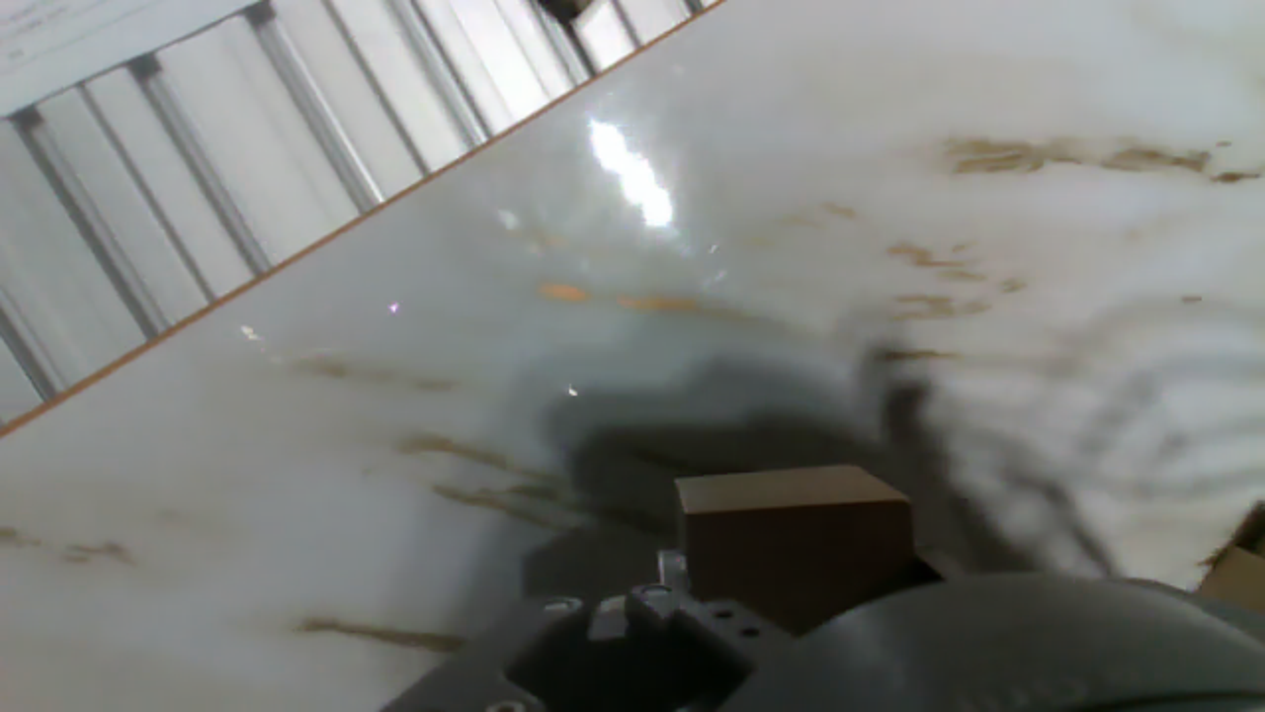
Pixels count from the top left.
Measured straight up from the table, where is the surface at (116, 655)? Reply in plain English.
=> It's 0.0 centimeters up.
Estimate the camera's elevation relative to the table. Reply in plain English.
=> The camera is at 33.6 centimeters.
